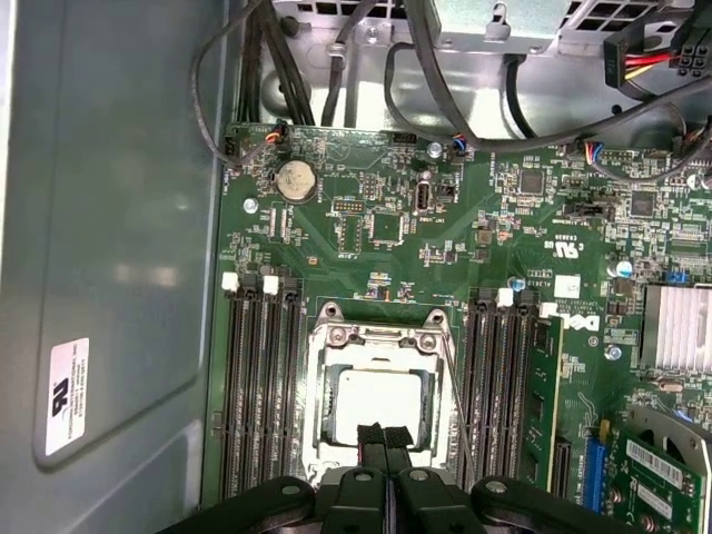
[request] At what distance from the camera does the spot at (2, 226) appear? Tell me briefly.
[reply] The spot at (2, 226) sits 9.2 centimetres from the camera.
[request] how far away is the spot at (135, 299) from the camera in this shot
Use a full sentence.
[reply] The spot at (135, 299) lies at roughly 15.9 centimetres from the camera.
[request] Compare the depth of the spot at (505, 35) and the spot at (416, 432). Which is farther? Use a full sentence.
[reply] Checking the spot at (505, 35) against the spot at (416, 432), the farther from the camera turns out to be the spot at (416, 432).
